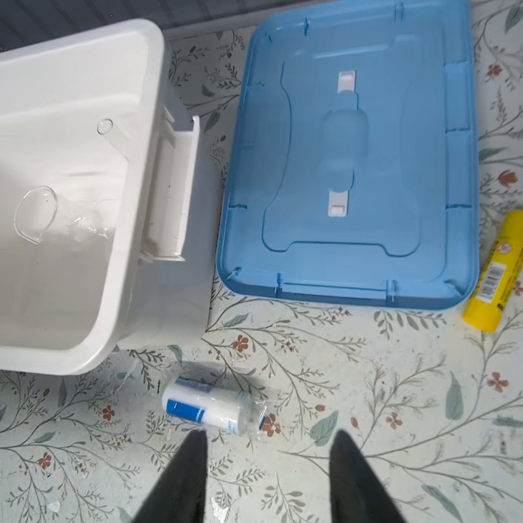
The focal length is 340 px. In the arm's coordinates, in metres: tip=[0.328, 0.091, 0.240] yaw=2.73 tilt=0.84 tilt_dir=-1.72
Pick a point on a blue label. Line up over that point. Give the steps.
Blue label: pixel (177, 409)
Spot straight below the gripper: (335, 403)
Error right in the picture ≈ -0.141 m
Error up in the picture ≈ -0.004 m
Picture right, in the arm's axes = (cos(yaw), sin(yaw)) = (cos(2.73), sin(2.73)) = (-0.916, 0.400)
Picture up, in the arm's axes = (-sin(yaw), cos(yaw)) = (-0.400, -0.916)
Move = error right × picture right + error up × picture up = -0.141 × (-0.916, 0.400) + (-0.004) × (-0.400, -0.916) = (0.131, -0.053) m
Goal = tip + move = (0.328, 0.091) + (0.131, -0.053) = (0.459, 0.038) m
Length of the move = √(0.131² + (-0.053)²) = 0.141 m
Lined up already (within 0.02 m)? 0.141 ≥ 0.02, so no
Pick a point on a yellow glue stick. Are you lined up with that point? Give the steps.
Yellow glue stick: pixel (522, 224)
Spot straight below the gripper: (335, 403)
Error right in the picture ≈ 0.163 m
Error up in the picture ≈ 0.129 m
Picture right, in the arm's axes = (cos(yaw), sin(yaw)) = (cos(2.73), sin(2.73)) = (-0.916, 0.400)
Picture up, in the arm's axes = (-sin(yaw), cos(yaw)) = (-0.400, -0.916)
Move = error right × picture right + error up × picture up = 0.163 × (-0.916, 0.400) + 0.129 × (-0.400, -0.916) = (-0.201, -0.053) m
Goal = tip + move = (0.328, 0.091) + (-0.201, -0.053) = (0.127, 0.038) m
Length of the move = √((-0.201)² + (-0.053)²) = 0.208 m
Lined up (within 0.02 m)? 0.208 ≥ 0.02, so no
